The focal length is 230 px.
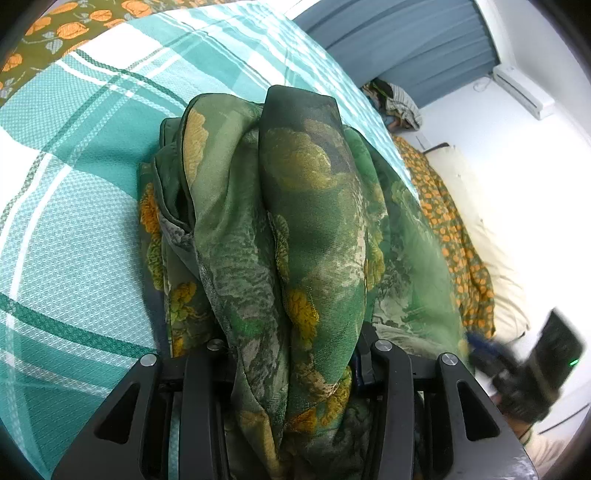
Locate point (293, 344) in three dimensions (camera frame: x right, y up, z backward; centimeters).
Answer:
(0.1, -3.1, -6.9)

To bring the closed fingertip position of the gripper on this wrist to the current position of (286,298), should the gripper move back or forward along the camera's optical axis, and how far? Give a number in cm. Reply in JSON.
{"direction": "back", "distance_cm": 6.0}

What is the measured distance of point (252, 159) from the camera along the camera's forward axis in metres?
0.08

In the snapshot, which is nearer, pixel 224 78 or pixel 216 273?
pixel 216 273

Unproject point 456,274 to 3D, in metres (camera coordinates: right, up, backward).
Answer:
(0.887, -0.134, -0.984)

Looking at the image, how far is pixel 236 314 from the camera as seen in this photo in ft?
0.22

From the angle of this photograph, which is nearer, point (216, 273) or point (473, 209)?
point (216, 273)

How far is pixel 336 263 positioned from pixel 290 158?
39 mm

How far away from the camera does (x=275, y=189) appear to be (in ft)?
0.24

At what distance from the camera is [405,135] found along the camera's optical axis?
7.212 ft

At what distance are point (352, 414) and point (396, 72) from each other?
2853 millimetres

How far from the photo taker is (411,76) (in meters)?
1.74

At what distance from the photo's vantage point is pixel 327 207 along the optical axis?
0.229ft

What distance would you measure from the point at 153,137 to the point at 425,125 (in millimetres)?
2879

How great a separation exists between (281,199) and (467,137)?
2624 mm

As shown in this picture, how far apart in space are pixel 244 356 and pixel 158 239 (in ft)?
0.20

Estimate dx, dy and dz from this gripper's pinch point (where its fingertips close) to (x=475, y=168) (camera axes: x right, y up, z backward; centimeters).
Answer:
(162.3, 75.7, -129.0)

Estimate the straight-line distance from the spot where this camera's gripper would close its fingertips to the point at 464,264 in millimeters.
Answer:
1421

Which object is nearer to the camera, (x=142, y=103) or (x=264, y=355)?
(x=264, y=355)

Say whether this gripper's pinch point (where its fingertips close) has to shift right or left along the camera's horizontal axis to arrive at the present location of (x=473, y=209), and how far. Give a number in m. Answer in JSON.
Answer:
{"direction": "right", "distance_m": 1.343}

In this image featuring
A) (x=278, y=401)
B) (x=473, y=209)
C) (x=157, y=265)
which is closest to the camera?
(x=278, y=401)

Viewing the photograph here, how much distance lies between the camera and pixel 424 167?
143.4cm

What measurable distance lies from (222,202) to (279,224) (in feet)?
0.07

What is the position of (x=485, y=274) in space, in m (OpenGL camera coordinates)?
(1.264, -0.165, -1.075)

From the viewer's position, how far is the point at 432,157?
66.18 inches

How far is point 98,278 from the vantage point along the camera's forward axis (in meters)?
0.06

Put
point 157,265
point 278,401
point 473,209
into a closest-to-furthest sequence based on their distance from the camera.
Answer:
point 278,401, point 157,265, point 473,209
